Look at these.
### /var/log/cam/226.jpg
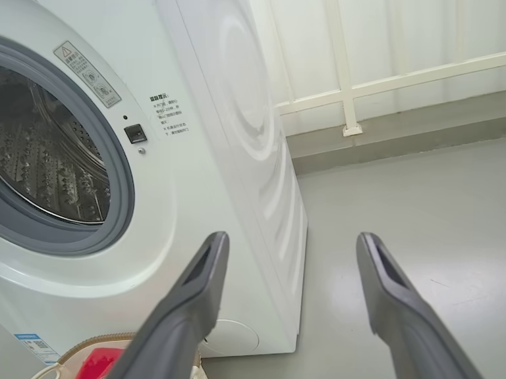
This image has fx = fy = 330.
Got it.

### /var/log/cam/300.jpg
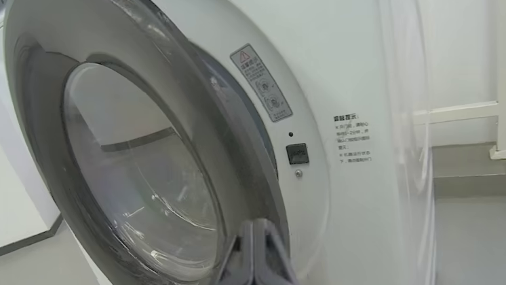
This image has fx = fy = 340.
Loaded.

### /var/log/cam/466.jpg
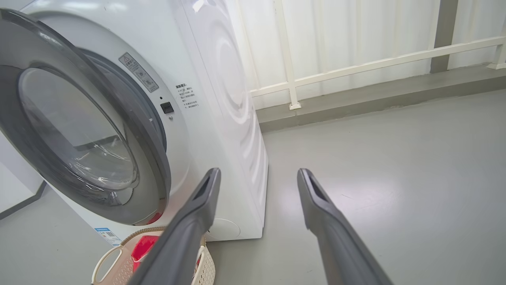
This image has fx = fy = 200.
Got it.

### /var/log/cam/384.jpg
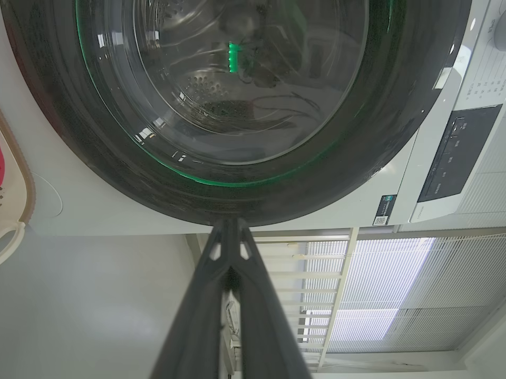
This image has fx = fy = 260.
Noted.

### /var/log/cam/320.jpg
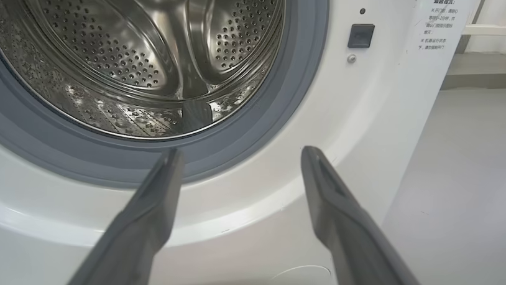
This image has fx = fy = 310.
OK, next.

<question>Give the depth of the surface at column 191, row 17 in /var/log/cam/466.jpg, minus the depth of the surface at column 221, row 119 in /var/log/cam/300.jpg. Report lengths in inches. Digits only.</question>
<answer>5.3</answer>
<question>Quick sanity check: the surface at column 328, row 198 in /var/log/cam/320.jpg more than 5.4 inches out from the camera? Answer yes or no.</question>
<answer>No.</answer>
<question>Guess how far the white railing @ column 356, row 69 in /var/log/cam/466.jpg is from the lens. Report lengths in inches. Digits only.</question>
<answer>44.2</answer>
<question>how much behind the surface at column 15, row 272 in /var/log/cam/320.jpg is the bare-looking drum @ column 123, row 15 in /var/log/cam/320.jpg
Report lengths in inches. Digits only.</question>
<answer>5.8</answer>
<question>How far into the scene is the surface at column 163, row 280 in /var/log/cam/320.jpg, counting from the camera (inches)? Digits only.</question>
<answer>16.2</answer>
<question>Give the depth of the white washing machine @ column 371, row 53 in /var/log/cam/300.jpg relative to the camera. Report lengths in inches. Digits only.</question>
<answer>10.9</answer>
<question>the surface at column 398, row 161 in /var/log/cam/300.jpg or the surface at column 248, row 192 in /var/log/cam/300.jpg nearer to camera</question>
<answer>surface at column 248, row 192 in /var/log/cam/300.jpg</answer>
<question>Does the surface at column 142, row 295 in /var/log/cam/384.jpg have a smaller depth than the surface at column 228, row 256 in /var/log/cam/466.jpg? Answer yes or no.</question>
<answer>No.</answer>
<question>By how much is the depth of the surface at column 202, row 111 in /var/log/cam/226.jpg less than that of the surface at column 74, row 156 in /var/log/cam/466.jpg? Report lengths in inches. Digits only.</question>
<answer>5.3</answer>
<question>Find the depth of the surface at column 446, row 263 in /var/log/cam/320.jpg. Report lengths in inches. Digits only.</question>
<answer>25.0</answer>
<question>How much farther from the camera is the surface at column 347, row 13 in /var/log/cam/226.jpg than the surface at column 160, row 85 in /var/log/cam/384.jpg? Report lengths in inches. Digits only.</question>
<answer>29.7</answer>
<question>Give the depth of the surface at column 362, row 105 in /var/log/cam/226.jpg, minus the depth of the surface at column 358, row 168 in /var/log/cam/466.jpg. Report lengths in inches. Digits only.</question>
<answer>20.6</answer>
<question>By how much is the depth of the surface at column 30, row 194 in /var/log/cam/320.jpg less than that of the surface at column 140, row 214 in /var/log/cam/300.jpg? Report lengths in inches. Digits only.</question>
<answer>8.9</answer>
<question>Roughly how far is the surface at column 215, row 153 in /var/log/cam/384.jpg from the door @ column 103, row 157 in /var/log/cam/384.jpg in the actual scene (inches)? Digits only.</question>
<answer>6.2</answer>
